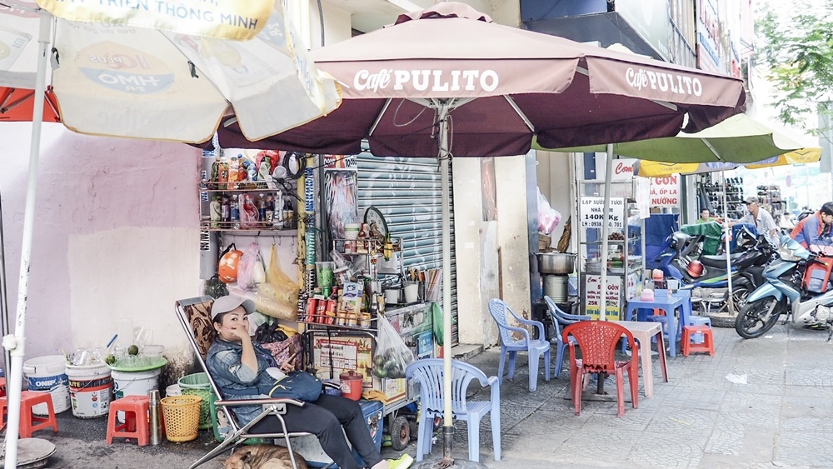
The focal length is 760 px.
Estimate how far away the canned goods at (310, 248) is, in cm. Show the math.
Opposite edges: (310, 230), (310, 265)
True span ~ 27.4 cm
Apparent span = 265 - 230 = 35 px
Distance from the camera = focal length * true span / apparent span = 760 * 27.4 / 35 = 595.0 cm
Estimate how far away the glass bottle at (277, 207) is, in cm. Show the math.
Opposite edges: (279, 190), (277, 229)
True span ~ 30.8 cm
Apparent span = sqrt((279 - 277)**2 + (229 - 190)**2) = 39 px
Distance from the camera = focal length * true span / apparent span = 760 * 30.8 / 39 = 600.2 cm
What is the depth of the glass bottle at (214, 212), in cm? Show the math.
Opposite edges: (214, 195), (215, 228)
True span ~ 27.6 cm
Apparent span = sqrt((215 - 214)**2 + (228 - 195)**2) = 33 px
Distance from the camera = focal length * true span / apparent span = 760 * 27.6 / 33 = 635.6 cm
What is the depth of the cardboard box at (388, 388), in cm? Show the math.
Opposite edges: (374, 389), (406, 389)
True span ~ 24.2 cm
Apparent span = 406 - 374 = 32 px
Distance from the camera = focal length * true span / apparent span = 760 * 24.2 / 32 = 574.8 cm
